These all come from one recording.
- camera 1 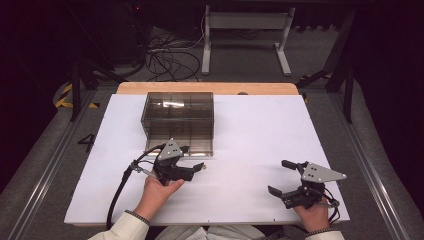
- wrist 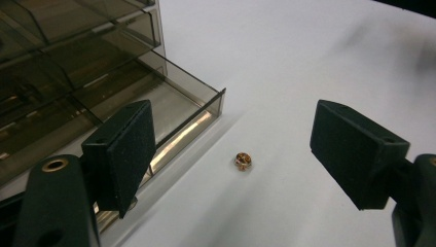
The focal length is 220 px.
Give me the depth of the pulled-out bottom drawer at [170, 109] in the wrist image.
19.6 cm
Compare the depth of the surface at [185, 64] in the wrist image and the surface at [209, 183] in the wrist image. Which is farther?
the surface at [185, 64] in the wrist image
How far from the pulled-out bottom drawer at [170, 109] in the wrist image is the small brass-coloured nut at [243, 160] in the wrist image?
7.9 cm
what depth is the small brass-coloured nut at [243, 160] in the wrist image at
16.7 cm
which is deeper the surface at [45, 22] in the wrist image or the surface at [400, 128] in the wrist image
the surface at [400, 128] in the wrist image
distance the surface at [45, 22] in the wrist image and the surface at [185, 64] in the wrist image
13.6 cm
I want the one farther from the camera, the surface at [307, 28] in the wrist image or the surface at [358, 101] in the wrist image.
the surface at [307, 28] in the wrist image
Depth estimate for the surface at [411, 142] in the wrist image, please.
19.5 cm
